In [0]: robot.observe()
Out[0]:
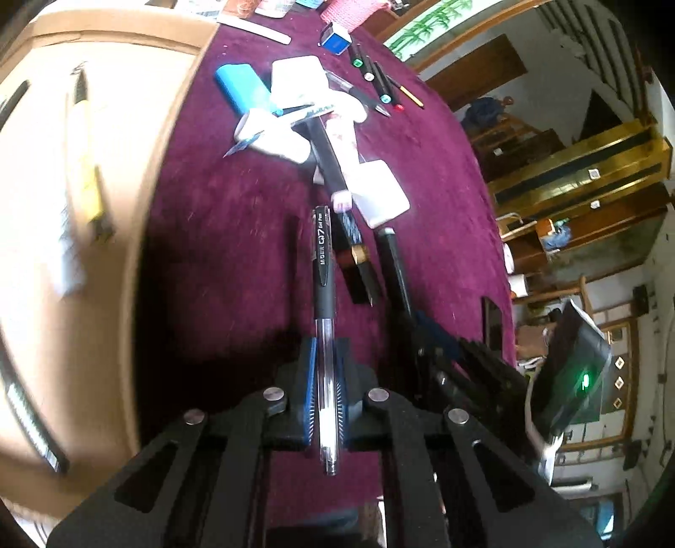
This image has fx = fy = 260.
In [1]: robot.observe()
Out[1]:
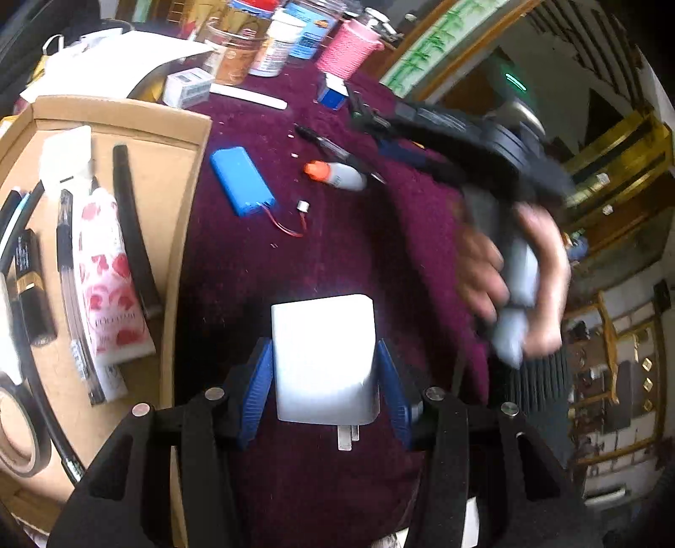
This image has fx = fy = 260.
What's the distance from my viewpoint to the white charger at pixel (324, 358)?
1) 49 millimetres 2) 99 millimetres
2)
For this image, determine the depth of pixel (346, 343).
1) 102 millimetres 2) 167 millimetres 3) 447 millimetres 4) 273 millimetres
1)
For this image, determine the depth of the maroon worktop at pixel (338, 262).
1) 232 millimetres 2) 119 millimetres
1)
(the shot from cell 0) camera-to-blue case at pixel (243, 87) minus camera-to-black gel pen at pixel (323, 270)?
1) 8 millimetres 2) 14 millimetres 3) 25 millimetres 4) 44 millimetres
3)
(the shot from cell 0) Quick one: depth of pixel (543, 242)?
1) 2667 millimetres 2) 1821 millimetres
2)
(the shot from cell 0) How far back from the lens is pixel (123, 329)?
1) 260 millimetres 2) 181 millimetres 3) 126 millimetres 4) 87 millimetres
4)
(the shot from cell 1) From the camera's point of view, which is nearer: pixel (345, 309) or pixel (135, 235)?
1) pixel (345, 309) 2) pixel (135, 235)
1)
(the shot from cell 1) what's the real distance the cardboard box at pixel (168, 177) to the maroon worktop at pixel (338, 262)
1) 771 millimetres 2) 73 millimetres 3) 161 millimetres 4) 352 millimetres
3)
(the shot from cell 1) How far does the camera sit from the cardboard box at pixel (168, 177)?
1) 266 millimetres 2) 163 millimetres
2)
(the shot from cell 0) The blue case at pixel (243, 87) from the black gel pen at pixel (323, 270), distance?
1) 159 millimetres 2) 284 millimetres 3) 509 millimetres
1)
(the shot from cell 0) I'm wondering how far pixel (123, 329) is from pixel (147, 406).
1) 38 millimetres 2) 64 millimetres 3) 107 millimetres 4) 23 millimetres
1)
